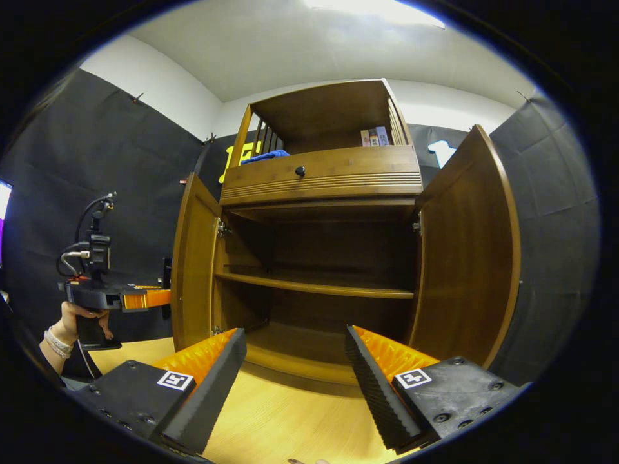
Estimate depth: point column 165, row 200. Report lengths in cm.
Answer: 102 cm.
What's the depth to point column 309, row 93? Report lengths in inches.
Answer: 27 in.
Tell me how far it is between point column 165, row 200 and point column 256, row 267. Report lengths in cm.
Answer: 80 cm.
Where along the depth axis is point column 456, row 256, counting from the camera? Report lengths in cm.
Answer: 23 cm.
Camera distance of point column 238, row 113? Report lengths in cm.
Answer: 176 cm.
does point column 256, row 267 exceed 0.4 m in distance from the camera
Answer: Yes.
